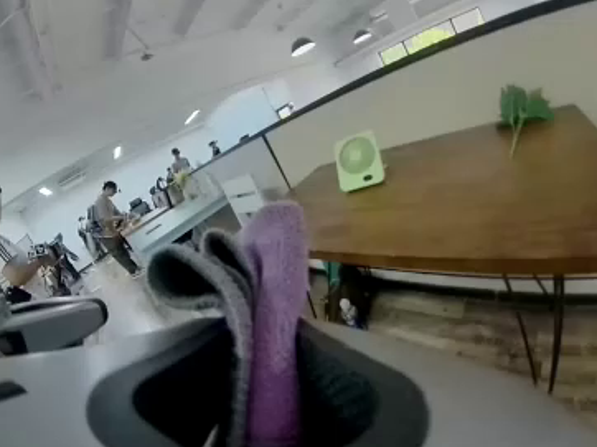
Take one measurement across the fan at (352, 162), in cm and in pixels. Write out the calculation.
Physical size: about 12.7 cm
Endpoints: (337, 166), (380, 155)
Size in pixels = sqrt((380 - 337)^2 + (166 - 155)^2) = 44 px
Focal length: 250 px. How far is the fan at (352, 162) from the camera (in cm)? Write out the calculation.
Depth = focal length * physical size / size in pixels = 250 * 12.7 / 44 = 72.2 cm
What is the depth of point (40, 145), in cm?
335.0
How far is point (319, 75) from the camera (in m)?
5.571
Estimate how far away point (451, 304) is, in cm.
89.5
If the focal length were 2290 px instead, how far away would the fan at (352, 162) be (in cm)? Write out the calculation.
Depth = focal length * physical size / size in pixels = 2290 * 12.7 / 44 = 661.0 cm
